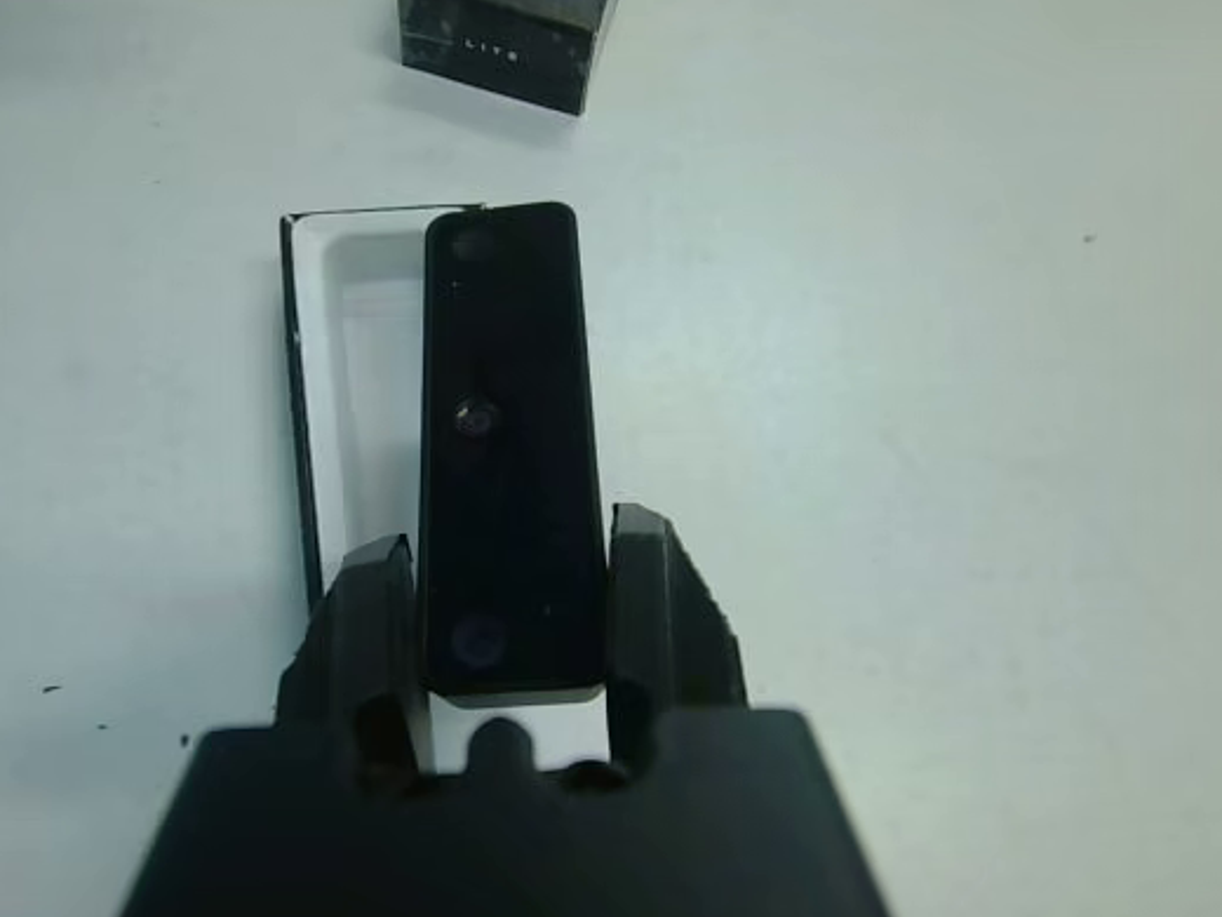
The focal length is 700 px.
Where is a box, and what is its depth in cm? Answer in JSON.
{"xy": [518, 29], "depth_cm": 17.6}
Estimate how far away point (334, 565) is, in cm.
14.1
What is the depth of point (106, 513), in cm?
16.1
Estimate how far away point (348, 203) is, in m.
0.184
